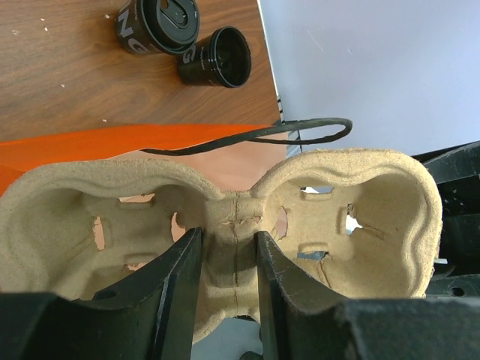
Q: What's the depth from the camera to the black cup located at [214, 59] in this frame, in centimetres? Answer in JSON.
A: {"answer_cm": 42.3}
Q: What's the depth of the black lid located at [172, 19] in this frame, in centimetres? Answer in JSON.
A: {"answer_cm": 35.7}
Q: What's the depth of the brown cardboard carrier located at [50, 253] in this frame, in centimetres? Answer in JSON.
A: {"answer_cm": 13.7}
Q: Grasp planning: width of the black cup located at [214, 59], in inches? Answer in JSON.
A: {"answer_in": 2.9}
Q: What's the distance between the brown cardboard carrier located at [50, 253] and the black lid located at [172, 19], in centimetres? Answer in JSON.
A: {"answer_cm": 32.2}
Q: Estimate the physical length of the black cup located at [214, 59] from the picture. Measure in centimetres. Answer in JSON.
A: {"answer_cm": 12.2}
